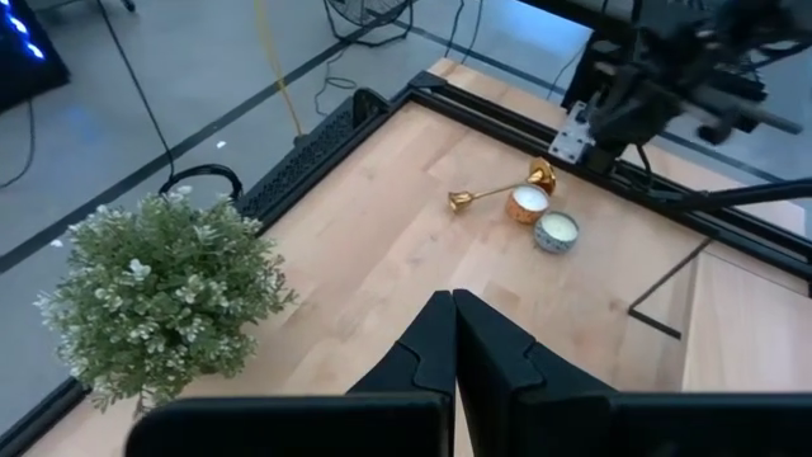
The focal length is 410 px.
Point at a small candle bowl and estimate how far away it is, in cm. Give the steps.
Location: (528, 198)
Edges: (512, 192), (541, 214)
Size in the image = √((541 - 512)² + (214 - 192)²) = 36 px
Physical size ≈ 5.6 cm
Depth = focal length · physical size / size in the image = 410 · 5.6 / 36 = 63.8 cm
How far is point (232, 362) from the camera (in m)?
0.346
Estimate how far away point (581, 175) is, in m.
0.719
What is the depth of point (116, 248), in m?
0.306
